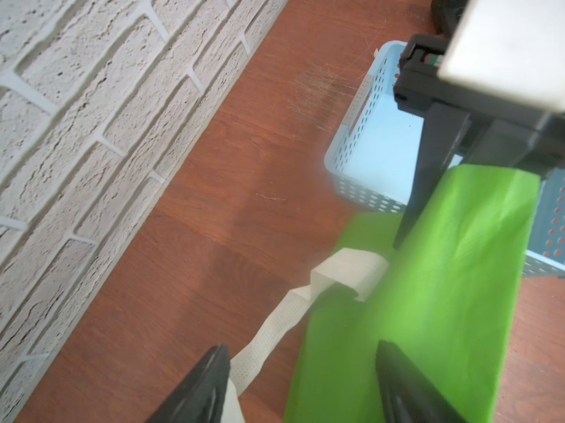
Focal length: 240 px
Say the move that gets the fingers lined up with the fabric near (470,245).

right: 68mm, up: 34mm

Would the gripper still be short of the light blue perforated basket near (372,154) after advancing 200mm in the direction it points?

yes

Relative to where the hand is now, is the light blue perforated basket near (372,154) left or right?

right

Quick check: fingertips to the fabric near (470,245), along the approach axis, how far?

20mm

